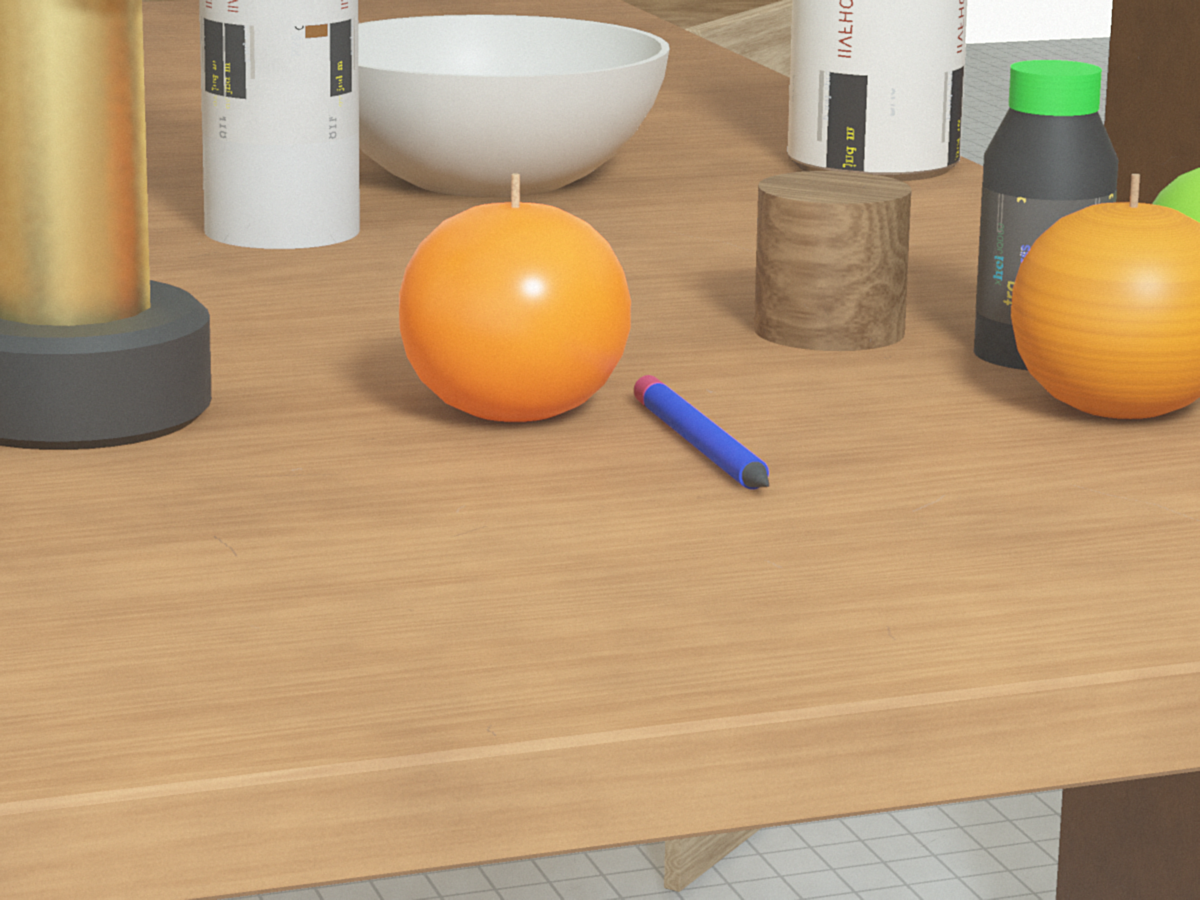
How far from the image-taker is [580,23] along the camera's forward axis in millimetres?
1365

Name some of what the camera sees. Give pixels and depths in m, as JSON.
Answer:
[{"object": "cylinder", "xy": [832, 260], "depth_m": 1.062}]

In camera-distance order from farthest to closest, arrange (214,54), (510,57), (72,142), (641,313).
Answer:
(510,57), (214,54), (641,313), (72,142)

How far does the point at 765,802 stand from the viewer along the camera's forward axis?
2.497 feet

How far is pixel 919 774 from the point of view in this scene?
0.773 m

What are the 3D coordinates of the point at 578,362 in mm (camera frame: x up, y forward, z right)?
(27, 959, -7)

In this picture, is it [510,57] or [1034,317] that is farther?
[510,57]

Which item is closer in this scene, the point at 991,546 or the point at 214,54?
the point at 991,546

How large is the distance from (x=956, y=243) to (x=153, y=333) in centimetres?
39.0

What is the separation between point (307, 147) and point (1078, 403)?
0.346 metres

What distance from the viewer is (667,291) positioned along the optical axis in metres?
1.147

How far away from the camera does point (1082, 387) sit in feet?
3.208

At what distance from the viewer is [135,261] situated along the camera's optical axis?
962 millimetres

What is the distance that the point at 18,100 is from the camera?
0.935 m

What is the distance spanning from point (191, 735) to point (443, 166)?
56.1cm

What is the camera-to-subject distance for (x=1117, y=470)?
947mm

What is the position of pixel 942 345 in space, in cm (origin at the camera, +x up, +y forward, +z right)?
(3.6, 108.1, 11.7)

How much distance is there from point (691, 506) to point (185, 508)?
0.144m
